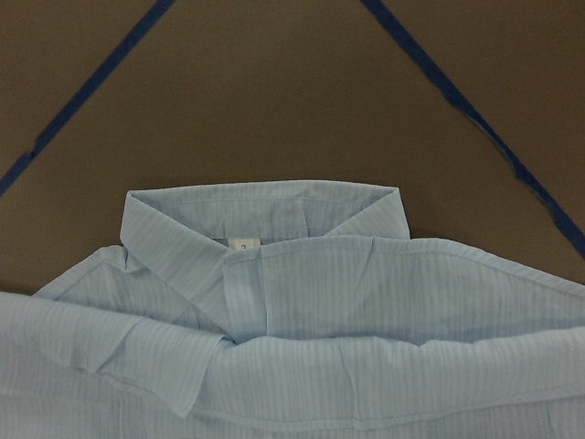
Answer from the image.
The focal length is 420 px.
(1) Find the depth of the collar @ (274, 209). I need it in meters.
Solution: Approximately 0.307 m
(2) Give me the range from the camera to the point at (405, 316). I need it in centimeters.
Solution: Approximately 29.8 cm
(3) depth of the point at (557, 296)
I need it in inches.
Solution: Approximately 11.0 in
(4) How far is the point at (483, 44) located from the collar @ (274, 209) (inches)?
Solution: Approximately 7.0 in
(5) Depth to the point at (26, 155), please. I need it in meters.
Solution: Approximately 0.333 m
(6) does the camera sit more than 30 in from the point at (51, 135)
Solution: No
